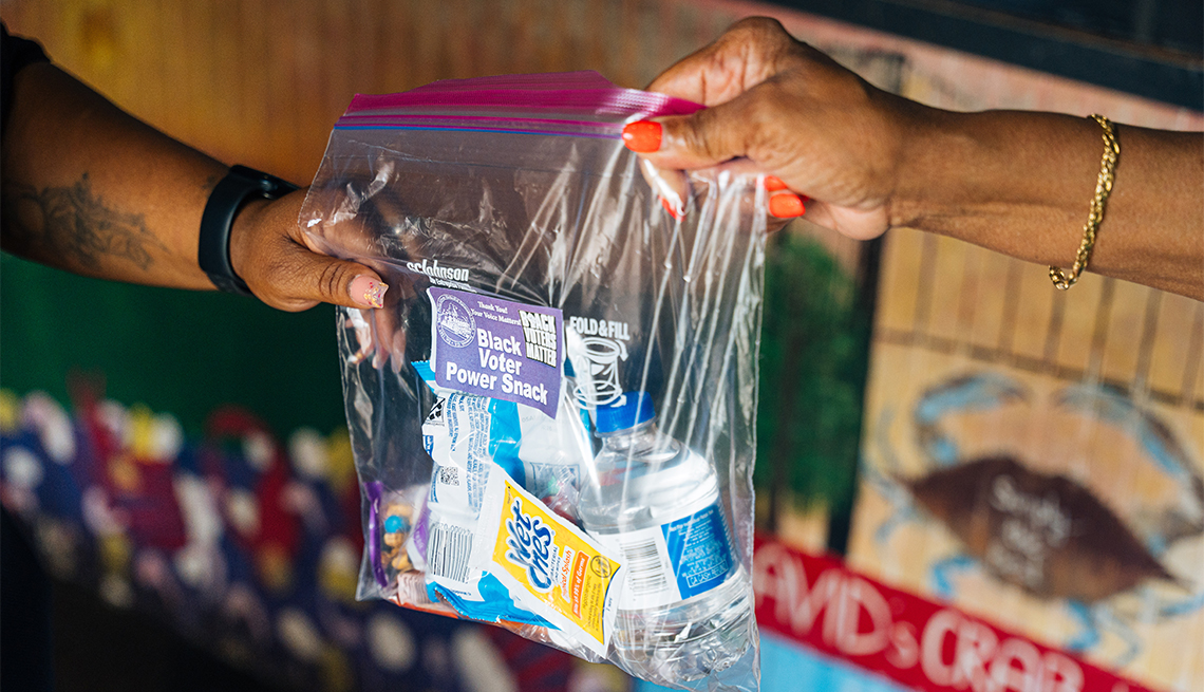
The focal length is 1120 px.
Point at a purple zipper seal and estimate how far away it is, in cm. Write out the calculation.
Position in the image: (530, 95)
Endpoints: (354, 97), (701, 105)
Size in pixels = √((701 − 354)² + (105 − 97)²) = 347 px
Real size ≈ 23.6 cm
Depth = focal length × real size ÷ size in pixels = 1120 × 23.6 ÷ 347 = 76.2 cm
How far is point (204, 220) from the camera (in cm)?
91.5
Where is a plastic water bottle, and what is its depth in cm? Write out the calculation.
Position in the image: (665, 549)
Endpoints: (625, 395), (702, 676)
Size in pixels = √((702 − 625)² + (676 − 395)²) = 291 px
Real size ≈ 19.6 cm
Depth = focal length × real size ÷ size in pixels = 1120 × 19.6 ÷ 291 = 75.4 cm
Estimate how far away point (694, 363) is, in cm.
74.7
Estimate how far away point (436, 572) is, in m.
0.796
